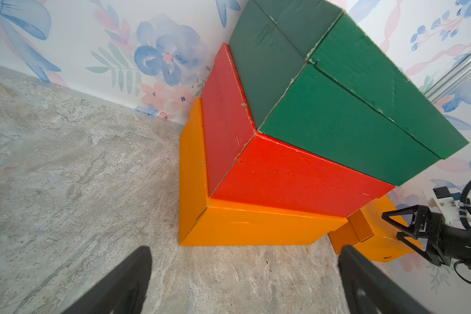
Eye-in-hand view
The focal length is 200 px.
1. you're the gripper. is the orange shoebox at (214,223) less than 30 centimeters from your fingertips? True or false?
True
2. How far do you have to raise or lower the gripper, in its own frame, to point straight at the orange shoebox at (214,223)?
You'd move 14.3 centimeters down.
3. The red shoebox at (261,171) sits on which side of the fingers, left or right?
Confirmed: right.
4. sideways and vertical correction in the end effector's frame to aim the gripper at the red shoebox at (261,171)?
You'd move 1.8 centimeters right and 5.5 centimeters down.
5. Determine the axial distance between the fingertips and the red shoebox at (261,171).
Roughly 14.2 centimeters.
